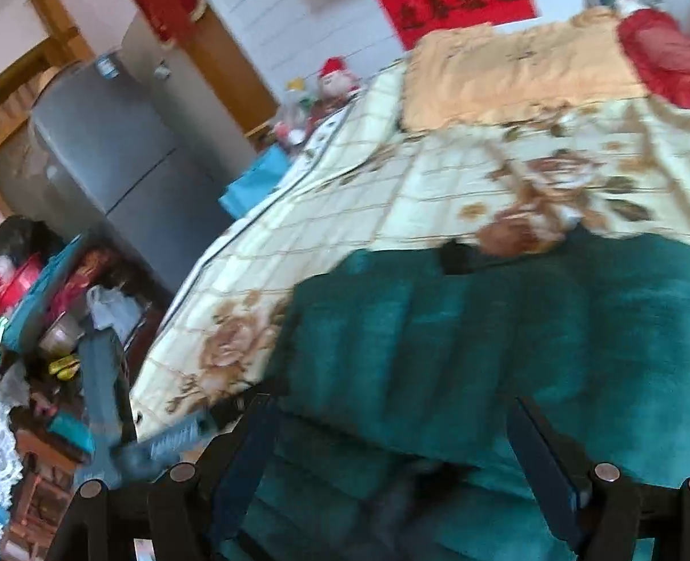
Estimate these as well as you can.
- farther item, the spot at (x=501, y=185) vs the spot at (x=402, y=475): the spot at (x=501, y=185)
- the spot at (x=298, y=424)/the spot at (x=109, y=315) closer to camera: the spot at (x=298, y=424)
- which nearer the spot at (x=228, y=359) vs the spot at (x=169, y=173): the spot at (x=228, y=359)
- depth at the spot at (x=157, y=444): 16.7 centimetres
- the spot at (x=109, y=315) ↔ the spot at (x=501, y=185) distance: 159.8 centimetres
